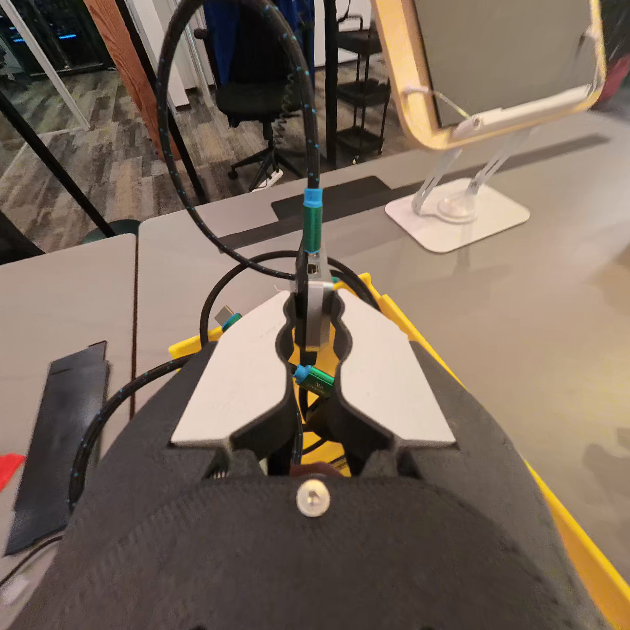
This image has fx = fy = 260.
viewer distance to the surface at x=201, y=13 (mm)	2743
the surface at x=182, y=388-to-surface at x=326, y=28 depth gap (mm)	1457
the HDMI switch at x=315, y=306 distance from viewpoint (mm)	126
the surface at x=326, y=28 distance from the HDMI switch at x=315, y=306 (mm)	2174
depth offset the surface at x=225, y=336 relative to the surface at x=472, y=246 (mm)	-355
